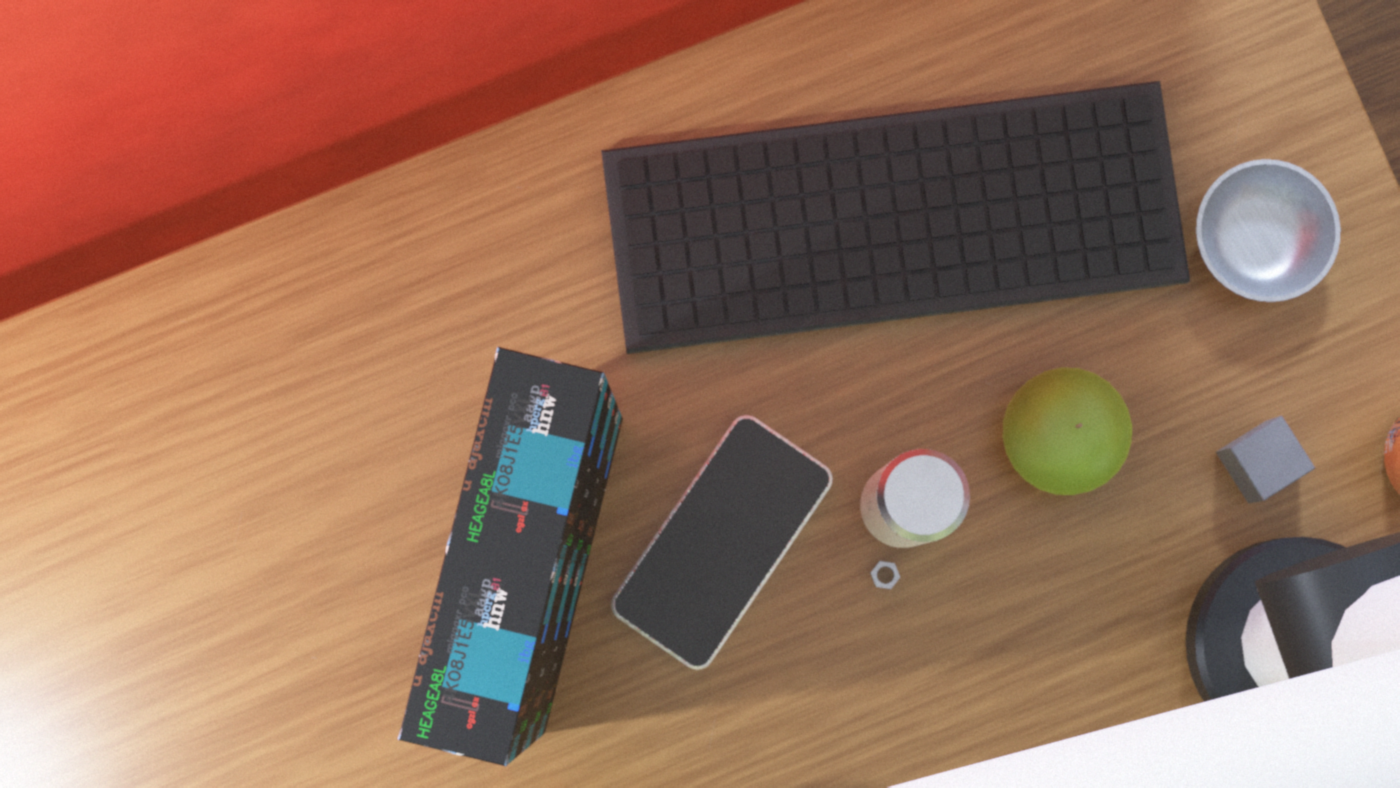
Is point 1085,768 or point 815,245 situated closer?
point 1085,768

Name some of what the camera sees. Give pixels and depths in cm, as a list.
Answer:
- phone (721, 542): 134.8 cm
- bowl (1268, 230): 137.2 cm

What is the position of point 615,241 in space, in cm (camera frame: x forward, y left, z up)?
(136.1, 5.3, 9.6)

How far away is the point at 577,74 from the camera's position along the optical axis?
1613 millimetres

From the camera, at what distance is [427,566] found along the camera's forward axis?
135.5 centimetres

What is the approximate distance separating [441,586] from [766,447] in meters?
0.33

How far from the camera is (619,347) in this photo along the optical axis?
1368mm

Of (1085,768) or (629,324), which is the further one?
(629,324)

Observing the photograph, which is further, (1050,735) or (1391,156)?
(1391,156)

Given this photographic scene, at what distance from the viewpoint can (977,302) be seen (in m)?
1.36

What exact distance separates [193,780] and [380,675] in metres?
0.13

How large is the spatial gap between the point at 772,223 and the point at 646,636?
270 millimetres

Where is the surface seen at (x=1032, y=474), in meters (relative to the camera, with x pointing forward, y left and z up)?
(1.310, -0.202, -0.049)

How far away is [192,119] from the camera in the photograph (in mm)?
1350

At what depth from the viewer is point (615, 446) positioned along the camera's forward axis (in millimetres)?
1353

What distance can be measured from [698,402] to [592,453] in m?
0.22

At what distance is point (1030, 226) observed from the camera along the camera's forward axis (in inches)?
53.62

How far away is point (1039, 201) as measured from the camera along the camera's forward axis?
136.0 centimetres
